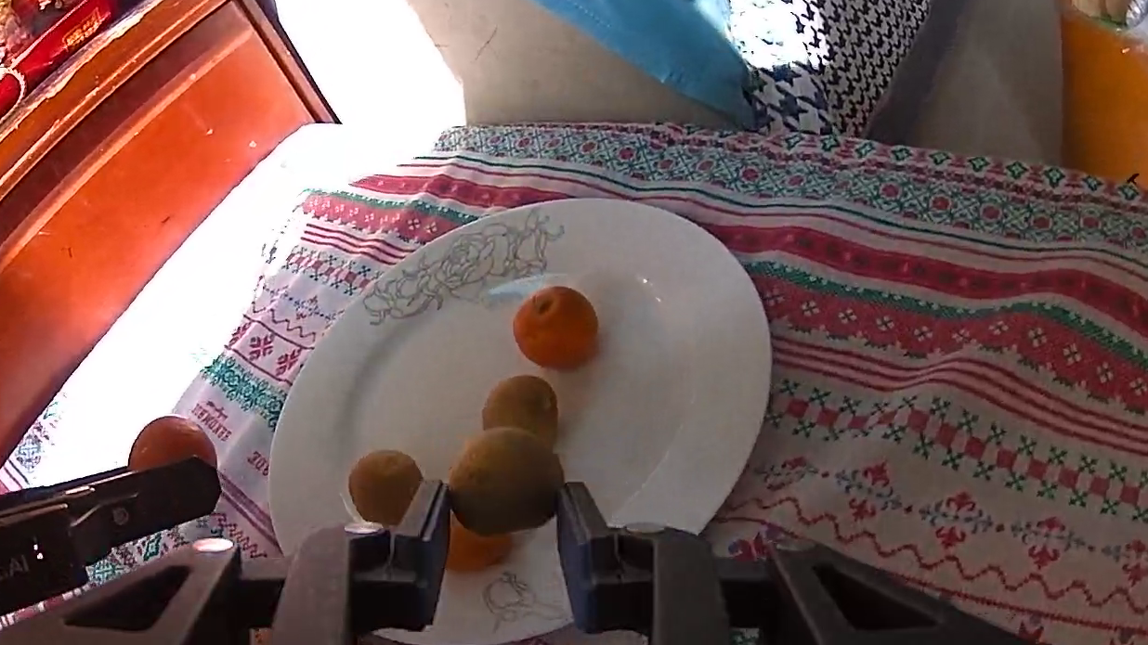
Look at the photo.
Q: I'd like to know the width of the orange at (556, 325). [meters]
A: 0.031 m.
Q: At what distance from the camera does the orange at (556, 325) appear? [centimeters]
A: 24.7 cm.
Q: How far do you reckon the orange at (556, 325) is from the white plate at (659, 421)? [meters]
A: 0.051 m.
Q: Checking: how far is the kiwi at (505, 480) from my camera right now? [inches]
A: 5.6 in.
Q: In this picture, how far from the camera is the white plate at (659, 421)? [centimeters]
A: 22.6 cm.
